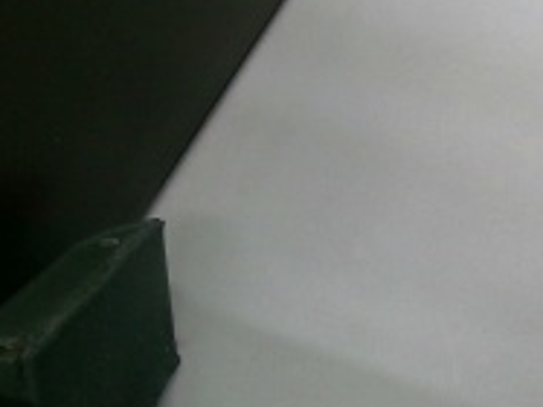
Operator: How far into the scene is the surface at (4, 210), counting from the camera? Tell me briefly.
Robot: The surface at (4, 210) sits about 4.7 inches away.
Operator: What distance is the surface at (204, 341) from the camera at? Tell me briefly.
Robot: Depth: 5.5 inches.
Operator: Is the surface at (378, 257) at less than 7 inches from the camera?
Robot: Yes.
